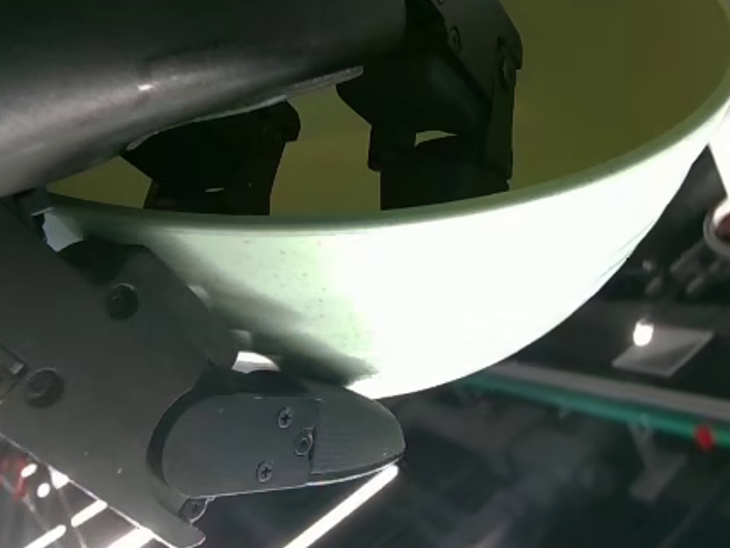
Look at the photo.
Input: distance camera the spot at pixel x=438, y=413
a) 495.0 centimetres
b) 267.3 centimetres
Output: a)
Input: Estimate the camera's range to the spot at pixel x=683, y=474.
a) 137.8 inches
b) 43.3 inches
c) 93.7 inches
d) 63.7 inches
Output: a)
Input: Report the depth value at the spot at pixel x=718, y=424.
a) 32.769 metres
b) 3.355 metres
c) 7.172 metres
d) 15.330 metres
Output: b)
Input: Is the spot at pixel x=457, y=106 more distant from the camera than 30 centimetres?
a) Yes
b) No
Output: b)
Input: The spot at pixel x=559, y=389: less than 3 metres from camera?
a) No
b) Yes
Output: a)
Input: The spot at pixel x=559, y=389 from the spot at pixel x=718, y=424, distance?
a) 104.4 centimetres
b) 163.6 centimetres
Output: a)
